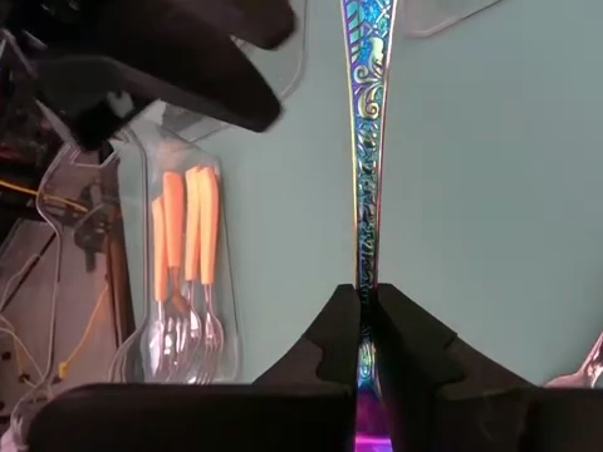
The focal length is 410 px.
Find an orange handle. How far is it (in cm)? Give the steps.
Location: (209, 183)
Opposite edges: (209, 168), (209, 283)
Span in pixels = 283 - 168 = 115 px
Physical span: about 10.7 cm
Distance from the camera = focal length * physical span / span in pixels = 410 * 10.7 / 115 = 38.1 cm
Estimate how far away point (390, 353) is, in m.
0.081
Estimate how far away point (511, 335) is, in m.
0.204
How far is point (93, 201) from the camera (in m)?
0.500
